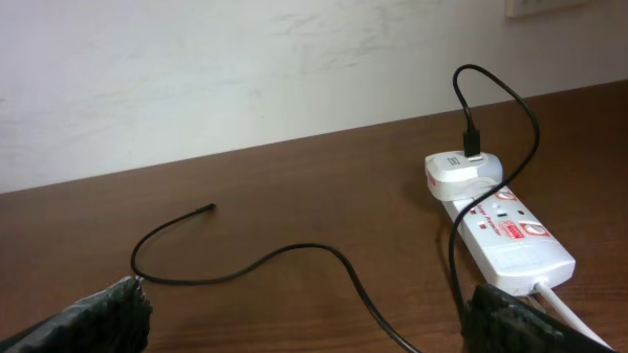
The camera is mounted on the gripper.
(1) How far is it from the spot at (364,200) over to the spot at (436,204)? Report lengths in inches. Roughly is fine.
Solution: It's about 3 in.
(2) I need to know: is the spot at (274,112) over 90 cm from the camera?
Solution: no
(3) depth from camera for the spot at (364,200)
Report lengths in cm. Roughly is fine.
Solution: It's roughly 42 cm from the lens.
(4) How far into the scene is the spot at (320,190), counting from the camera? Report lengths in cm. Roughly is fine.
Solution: Its depth is about 47 cm.
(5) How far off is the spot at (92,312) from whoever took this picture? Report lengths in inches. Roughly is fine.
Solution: It's roughly 3 in from the lens.
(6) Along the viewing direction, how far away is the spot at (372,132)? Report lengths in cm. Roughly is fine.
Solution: Close to 59 cm.
